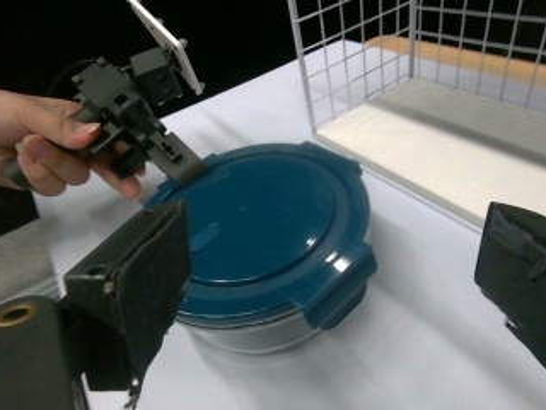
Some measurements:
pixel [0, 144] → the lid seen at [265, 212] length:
8 inches
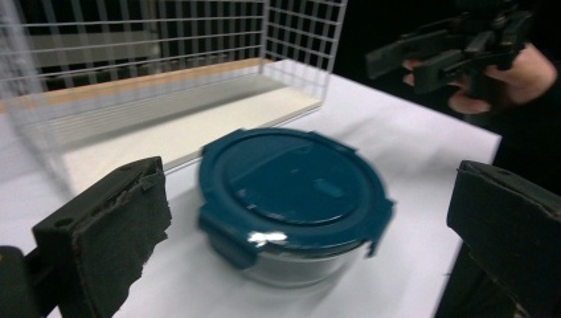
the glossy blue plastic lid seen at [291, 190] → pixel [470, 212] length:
5 inches
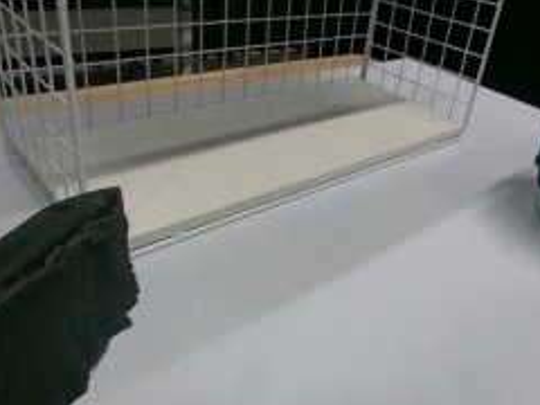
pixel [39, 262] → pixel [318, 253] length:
11 inches
